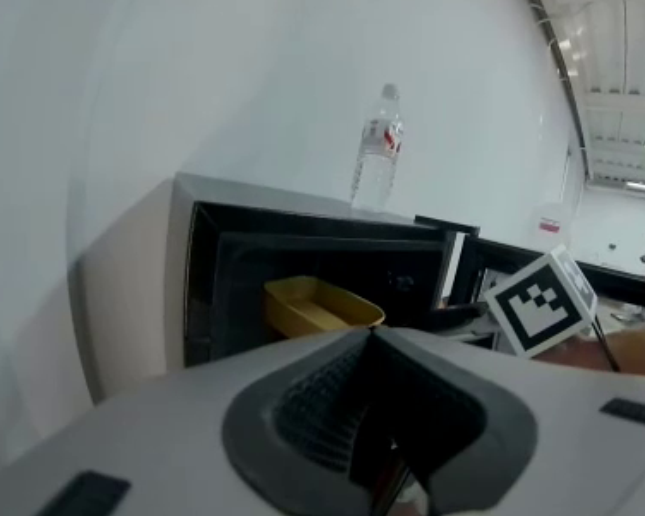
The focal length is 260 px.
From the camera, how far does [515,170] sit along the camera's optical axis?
52.96 inches

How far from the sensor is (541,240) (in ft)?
6.27

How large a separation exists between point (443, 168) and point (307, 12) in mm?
733

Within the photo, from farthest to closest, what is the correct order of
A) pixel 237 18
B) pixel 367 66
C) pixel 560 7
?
pixel 560 7
pixel 367 66
pixel 237 18

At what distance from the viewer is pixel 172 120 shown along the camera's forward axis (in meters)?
0.41

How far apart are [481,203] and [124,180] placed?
1.43m

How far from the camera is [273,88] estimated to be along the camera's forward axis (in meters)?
0.48

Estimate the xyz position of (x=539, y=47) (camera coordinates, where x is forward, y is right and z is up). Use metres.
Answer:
(1.106, 1.618, 1.541)

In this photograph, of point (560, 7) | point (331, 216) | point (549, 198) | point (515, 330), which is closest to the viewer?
point (515, 330)

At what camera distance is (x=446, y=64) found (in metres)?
0.70

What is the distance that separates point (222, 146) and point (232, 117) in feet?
0.21

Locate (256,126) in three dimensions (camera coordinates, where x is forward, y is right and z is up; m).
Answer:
(0.496, -0.147, 0.271)

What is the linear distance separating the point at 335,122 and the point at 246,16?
32.0 centimetres

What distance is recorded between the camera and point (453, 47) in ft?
2.27

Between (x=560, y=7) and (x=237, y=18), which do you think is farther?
(x=560, y=7)

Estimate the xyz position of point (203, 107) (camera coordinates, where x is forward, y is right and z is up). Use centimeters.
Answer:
(42.7, -23.9, 27.6)

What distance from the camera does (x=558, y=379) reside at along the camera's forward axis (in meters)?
0.05

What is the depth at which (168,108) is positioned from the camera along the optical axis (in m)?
0.40

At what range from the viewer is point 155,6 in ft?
0.96

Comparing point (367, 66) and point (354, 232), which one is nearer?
point (354, 232)

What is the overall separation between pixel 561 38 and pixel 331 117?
7.857 feet

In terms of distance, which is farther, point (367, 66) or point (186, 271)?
point (367, 66)

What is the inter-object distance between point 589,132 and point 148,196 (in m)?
5.18
